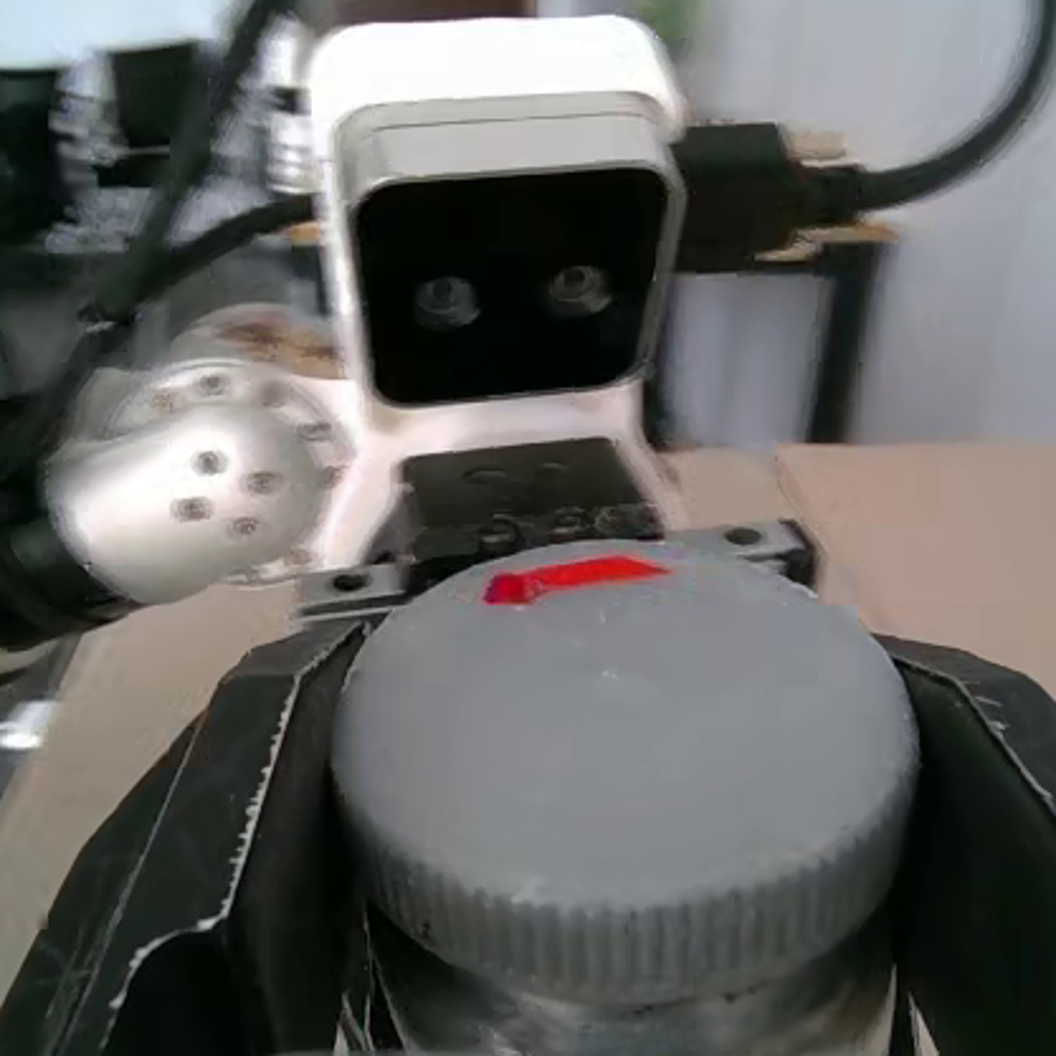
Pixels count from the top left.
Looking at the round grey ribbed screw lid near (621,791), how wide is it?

In reality, the round grey ribbed screw lid near (621,791) is 4.3 centimeters wide.

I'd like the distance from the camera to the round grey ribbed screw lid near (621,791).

The camera is separated from the round grey ribbed screw lid near (621,791) by 7.1 centimeters.

